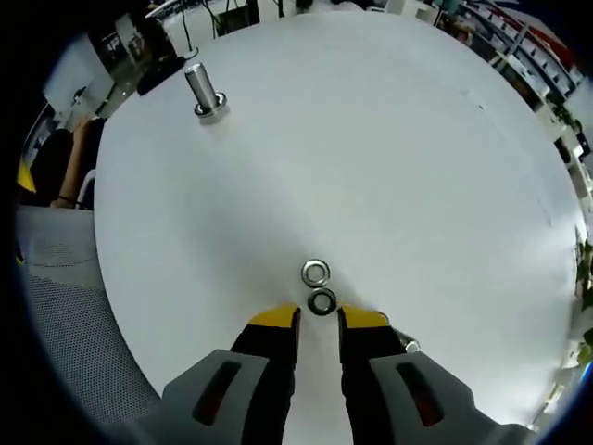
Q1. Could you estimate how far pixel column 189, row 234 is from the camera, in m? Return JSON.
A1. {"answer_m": 0.135}

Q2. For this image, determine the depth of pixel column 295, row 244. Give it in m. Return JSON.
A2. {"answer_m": 0.133}

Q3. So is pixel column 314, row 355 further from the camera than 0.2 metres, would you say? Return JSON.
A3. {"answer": false}

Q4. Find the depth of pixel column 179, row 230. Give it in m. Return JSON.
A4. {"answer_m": 0.136}

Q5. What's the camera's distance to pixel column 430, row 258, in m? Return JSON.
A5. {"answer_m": 0.129}

